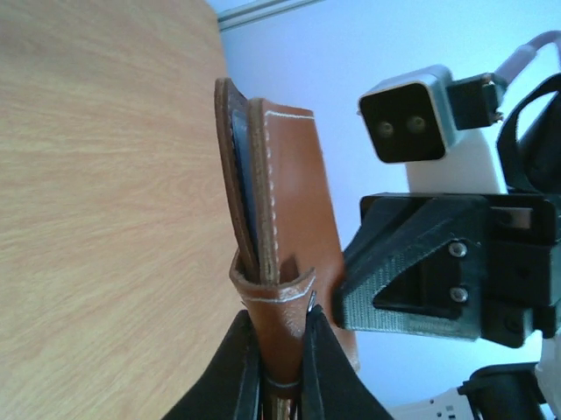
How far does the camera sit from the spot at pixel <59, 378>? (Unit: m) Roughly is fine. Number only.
0.26
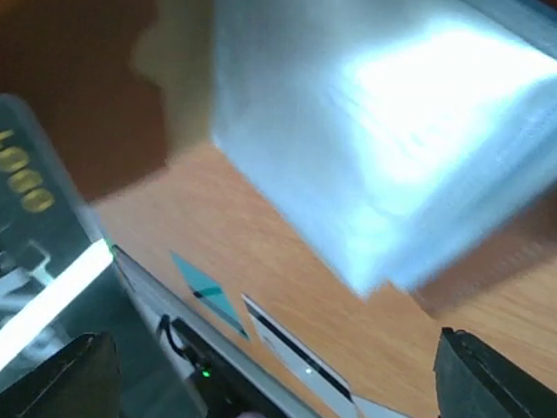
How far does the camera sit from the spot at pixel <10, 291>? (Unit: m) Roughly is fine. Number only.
0.10
